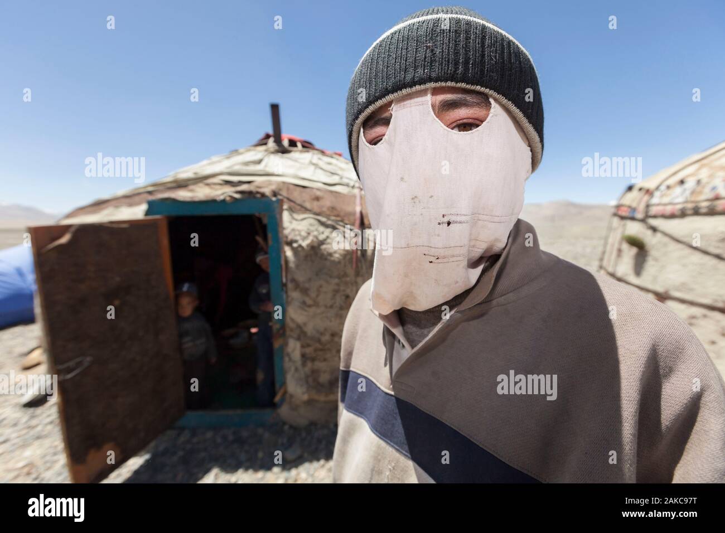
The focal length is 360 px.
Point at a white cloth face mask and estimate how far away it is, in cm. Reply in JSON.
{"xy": [439, 200], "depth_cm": 39.5}
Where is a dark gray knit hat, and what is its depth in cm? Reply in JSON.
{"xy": [448, 64], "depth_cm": 40.3}
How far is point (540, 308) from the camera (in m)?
0.390
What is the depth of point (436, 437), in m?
0.405
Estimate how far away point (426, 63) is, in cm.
40.8
